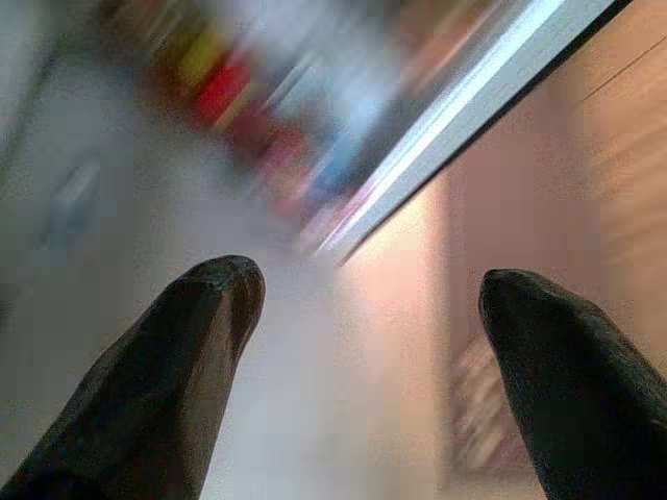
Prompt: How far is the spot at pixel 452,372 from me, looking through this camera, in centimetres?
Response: 81.3 centimeters

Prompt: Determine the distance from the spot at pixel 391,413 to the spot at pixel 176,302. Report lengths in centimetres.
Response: 76.7 centimeters

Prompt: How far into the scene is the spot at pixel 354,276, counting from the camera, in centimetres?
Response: 82.3 centimeters

